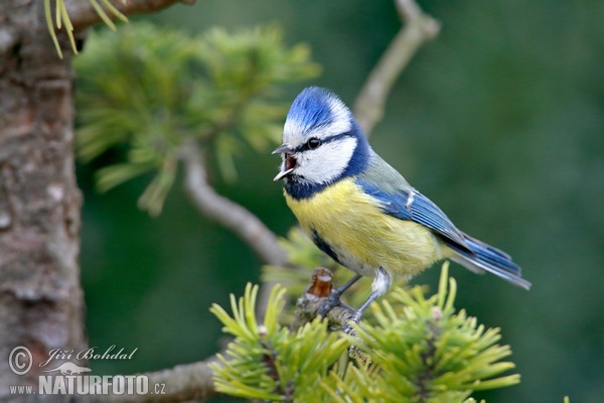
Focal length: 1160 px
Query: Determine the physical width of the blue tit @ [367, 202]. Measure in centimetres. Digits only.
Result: 3.8
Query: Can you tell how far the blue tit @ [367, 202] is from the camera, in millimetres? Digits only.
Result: 408
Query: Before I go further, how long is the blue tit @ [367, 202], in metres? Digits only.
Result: 0.103
